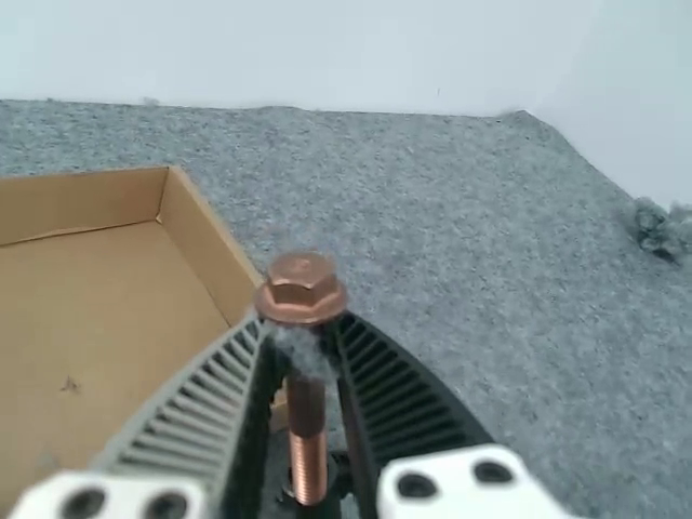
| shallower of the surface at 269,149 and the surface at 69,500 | The surface at 69,500. |
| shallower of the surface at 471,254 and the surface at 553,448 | The surface at 553,448. |
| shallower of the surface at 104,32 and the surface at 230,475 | The surface at 230,475. |
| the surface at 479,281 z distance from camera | 35 centimetres. |
